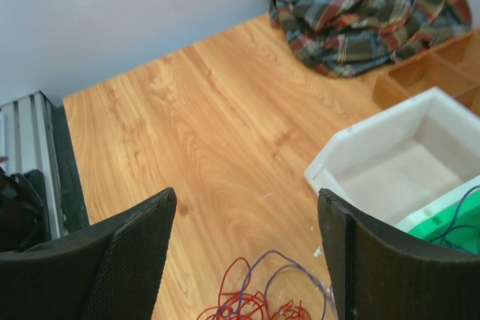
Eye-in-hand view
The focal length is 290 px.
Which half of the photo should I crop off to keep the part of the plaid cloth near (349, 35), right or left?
left
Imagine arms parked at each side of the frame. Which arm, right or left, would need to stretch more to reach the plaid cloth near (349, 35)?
left
